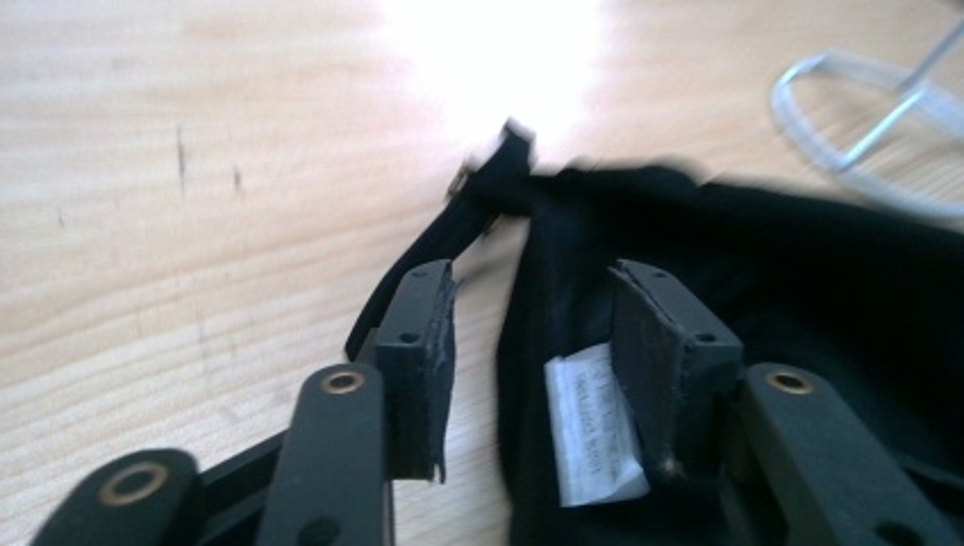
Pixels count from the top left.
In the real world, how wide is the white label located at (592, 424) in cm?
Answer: 1.5 centimeters
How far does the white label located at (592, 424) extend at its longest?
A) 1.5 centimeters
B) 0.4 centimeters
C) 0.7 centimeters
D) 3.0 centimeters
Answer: D
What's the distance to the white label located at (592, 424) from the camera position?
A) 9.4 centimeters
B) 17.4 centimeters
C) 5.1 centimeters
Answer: A
